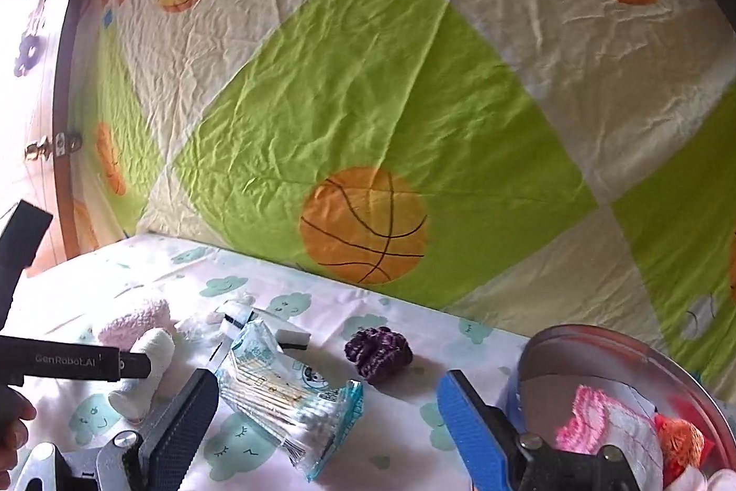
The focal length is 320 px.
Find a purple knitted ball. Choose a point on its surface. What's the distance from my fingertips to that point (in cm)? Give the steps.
Where the fingertips would meet: at (329, 374), depth ≈ 12.9 cm
Purple knitted ball: at (379, 351), depth ≈ 25.3 cm
Ahead = object depth − fingertip depth = 25.3 − 12.9 = 12.4 cm
Right of the fingertips ≈ 4.2 cm
Down from the fingertips ≈ 1.6 cm
Distance = √(ahead² + right² + down²) = √(12.4² + 4.2² + 1.6²) = 13.2 cm
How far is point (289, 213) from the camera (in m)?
0.377
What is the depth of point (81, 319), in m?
0.290
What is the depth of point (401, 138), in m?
0.279
